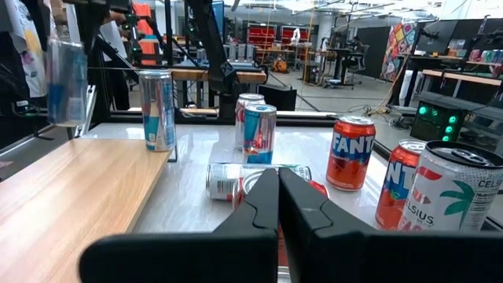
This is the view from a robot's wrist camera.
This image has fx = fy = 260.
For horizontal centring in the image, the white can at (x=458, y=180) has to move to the left.
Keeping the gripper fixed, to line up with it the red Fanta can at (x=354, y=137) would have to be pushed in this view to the left.
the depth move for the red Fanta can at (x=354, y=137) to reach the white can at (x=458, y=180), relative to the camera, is closer
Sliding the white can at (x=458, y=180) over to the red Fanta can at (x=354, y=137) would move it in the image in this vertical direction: up.
